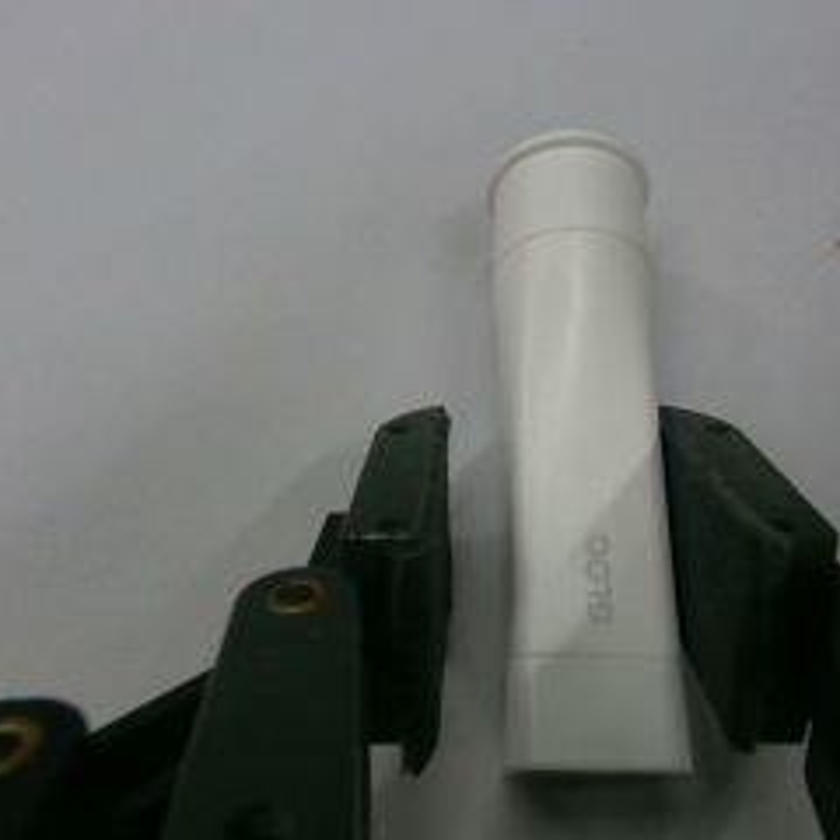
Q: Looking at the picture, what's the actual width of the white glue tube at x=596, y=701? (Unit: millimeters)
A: roughly 16 millimeters
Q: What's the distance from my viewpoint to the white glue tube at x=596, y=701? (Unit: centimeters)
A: Around 7.4 centimeters.
